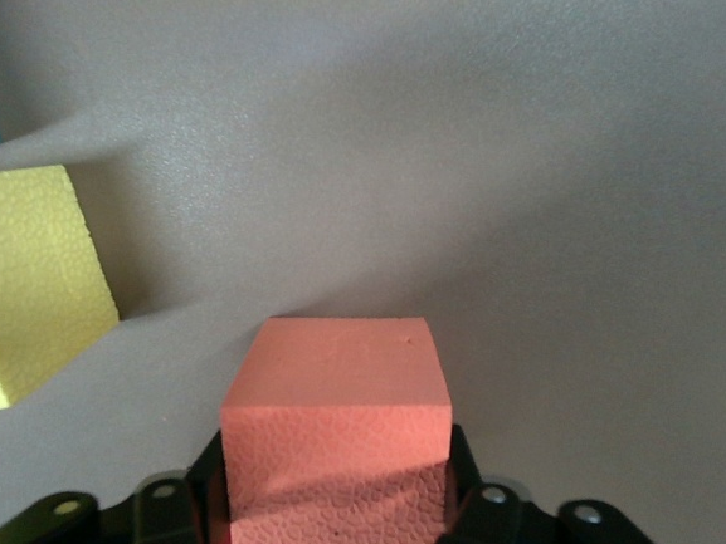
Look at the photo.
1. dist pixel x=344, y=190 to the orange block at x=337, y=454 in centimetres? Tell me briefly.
The distance of pixel x=344, y=190 from the orange block at x=337, y=454 is about 8.7 centimetres.
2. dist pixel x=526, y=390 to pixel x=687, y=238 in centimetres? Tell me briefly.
The distance of pixel x=526, y=390 from pixel x=687, y=238 is about 8.2 centimetres.
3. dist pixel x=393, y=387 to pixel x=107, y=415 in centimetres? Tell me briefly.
The distance of pixel x=393, y=387 from pixel x=107, y=415 is about 12.9 centimetres.
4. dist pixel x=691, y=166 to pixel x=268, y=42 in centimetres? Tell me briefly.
The distance of pixel x=691, y=166 from pixel x=268, y=42 is about 15.0 centimetres.
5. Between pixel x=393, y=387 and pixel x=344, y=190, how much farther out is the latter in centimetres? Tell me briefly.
Relative to the camera, pixel x=344, y=190 is deeper than pixel x=393, y=387 by 3.6 centimetres.
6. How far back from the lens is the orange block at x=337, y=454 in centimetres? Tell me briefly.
The distance from the camera to the orange block at x=337, y=454 is 12.7 centimetres.
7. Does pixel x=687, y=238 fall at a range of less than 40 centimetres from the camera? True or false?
true
